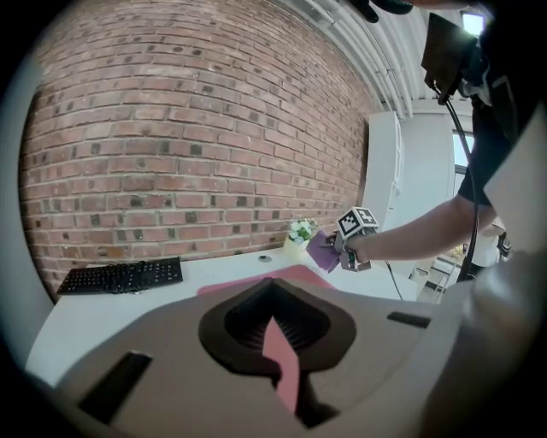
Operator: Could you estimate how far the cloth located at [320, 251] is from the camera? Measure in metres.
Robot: 0.427 metres
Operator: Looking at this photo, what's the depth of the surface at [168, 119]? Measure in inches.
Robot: 11.3 inches
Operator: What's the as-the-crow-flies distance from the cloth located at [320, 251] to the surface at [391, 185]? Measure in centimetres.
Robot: 101.5 centimetres
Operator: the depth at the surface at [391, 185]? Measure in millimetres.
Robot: 849 millimetres
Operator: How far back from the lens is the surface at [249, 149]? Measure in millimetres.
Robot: 473 millimetres
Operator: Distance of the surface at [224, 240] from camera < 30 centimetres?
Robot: nope
